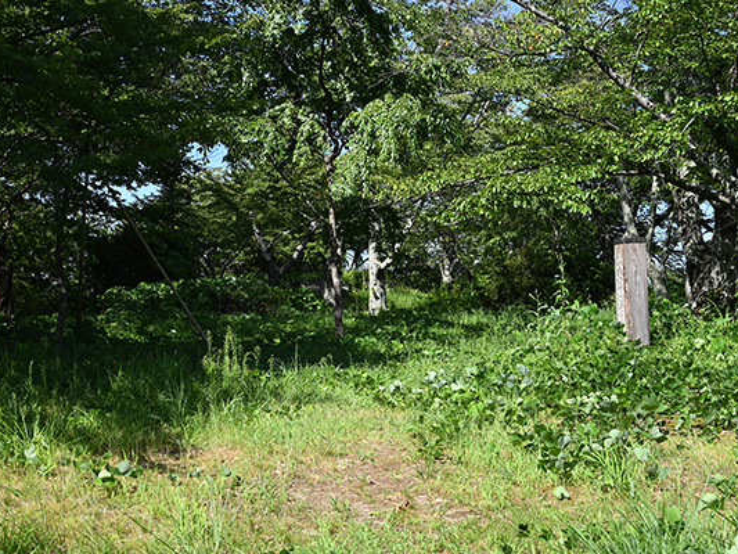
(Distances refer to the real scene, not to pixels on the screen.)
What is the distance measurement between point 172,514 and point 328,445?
1466 millimetres

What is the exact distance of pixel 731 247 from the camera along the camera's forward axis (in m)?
12.4

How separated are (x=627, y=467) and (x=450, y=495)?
37.7 inches

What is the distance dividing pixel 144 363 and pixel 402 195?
24.3 feet

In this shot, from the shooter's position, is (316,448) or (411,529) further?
(316,448)

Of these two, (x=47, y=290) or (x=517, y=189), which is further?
(x=47, y=290)

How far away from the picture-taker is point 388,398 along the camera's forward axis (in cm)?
521

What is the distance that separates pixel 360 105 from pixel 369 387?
6285mm

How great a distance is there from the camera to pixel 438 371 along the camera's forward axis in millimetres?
5774

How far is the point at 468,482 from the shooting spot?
3.33m

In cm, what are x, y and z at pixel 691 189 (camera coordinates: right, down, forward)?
(561, -153, 1017)

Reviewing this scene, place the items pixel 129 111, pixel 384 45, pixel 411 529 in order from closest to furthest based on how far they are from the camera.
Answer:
pixel 411 529 → pixel 129 111 → pixel 384 45

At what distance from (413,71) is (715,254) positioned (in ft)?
26.4

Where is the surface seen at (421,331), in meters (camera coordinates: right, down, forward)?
(0.91, 0.95, 10.03)

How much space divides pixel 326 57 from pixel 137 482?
849 centimetres

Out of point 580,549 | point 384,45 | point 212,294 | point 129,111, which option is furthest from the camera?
point 212,294

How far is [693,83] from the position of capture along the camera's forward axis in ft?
43.0

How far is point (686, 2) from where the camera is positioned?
8.11 m

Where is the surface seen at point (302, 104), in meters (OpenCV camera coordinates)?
(-1.20, -3.10, 10.29)

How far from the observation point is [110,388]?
5.08 m

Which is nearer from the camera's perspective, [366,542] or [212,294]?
[366,542]

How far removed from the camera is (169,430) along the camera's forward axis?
4.18 metres

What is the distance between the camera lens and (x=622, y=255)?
21.2ft
